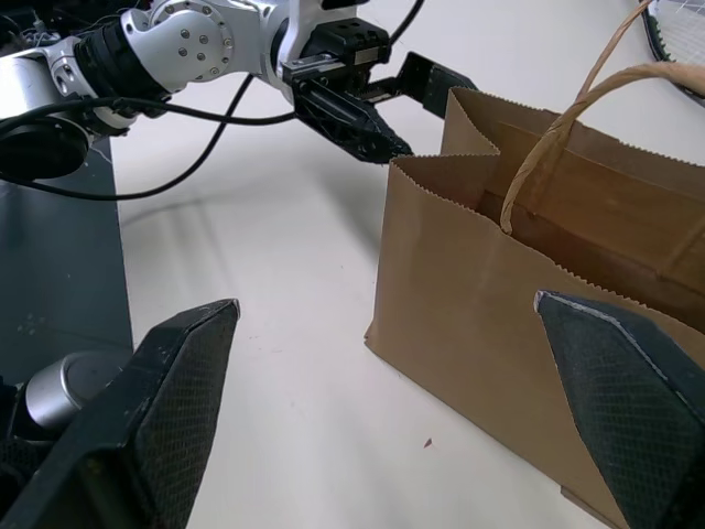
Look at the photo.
Question: hey which is further back, pixel (413,58) or pixel (163,295)
Answer: Pixel (163,295)

Question: Of pixel (382,402) and pixel (582,135), which is a longer way from the camera?
Answer: Pixel (382,402)

Question: Is pixel (649,42) nearer than 36 in to the camera or not? Write 1 for yes and 0 for no.
Answer: 1

